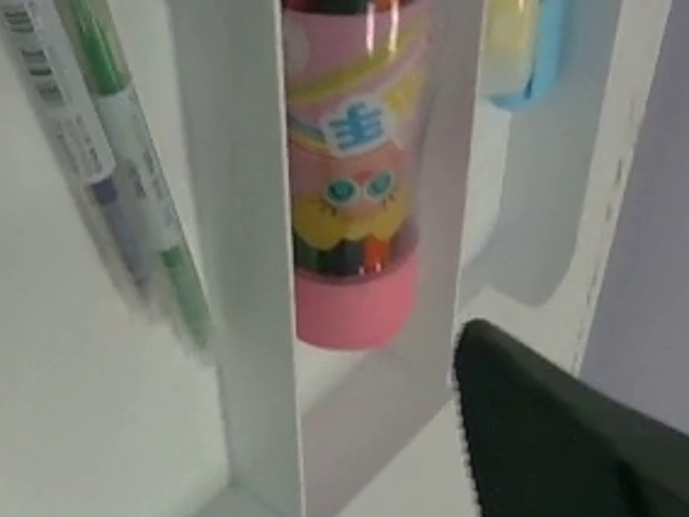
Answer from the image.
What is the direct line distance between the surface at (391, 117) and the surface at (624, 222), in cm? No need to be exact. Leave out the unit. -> 41
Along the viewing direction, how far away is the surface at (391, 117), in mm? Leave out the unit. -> 214
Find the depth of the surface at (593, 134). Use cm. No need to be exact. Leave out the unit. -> 35
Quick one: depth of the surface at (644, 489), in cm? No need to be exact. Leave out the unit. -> 9
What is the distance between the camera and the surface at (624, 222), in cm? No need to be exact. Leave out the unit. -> 59
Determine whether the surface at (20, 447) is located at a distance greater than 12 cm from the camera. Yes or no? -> yes
